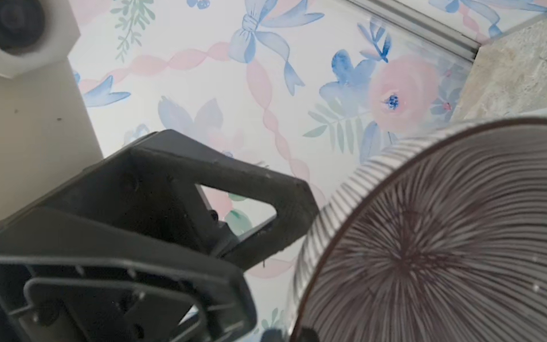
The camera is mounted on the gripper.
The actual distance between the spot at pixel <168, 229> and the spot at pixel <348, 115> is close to 0.590 meters.
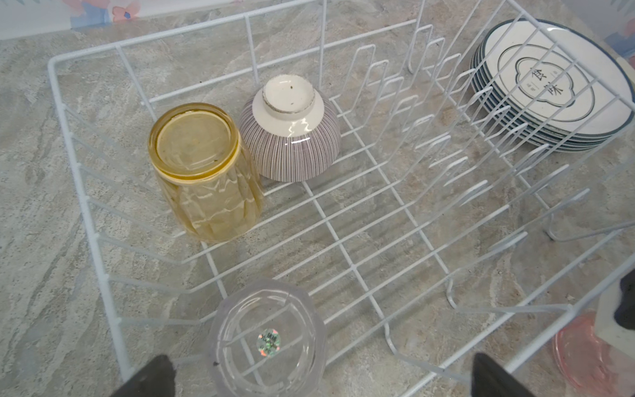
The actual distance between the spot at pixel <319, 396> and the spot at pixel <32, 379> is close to 0.228 meters.
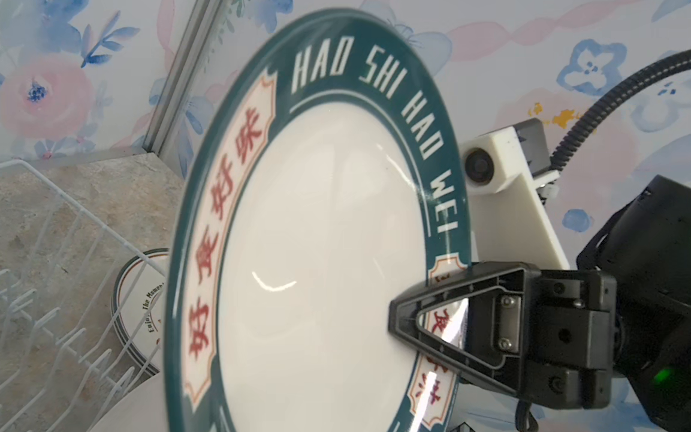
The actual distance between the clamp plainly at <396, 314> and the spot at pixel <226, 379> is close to 0.111 meters.
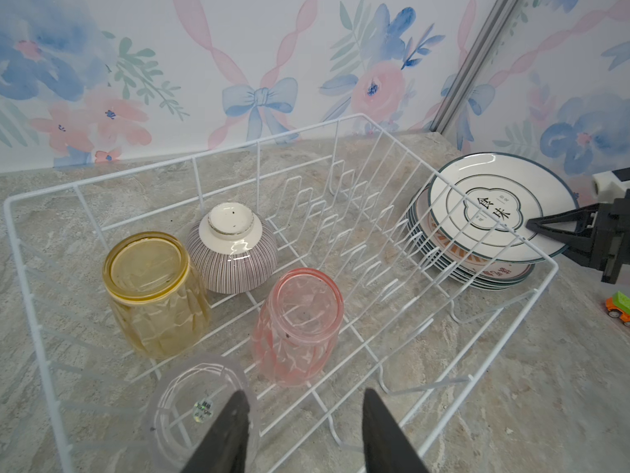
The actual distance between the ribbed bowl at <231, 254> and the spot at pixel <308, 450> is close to 0.194 meters.
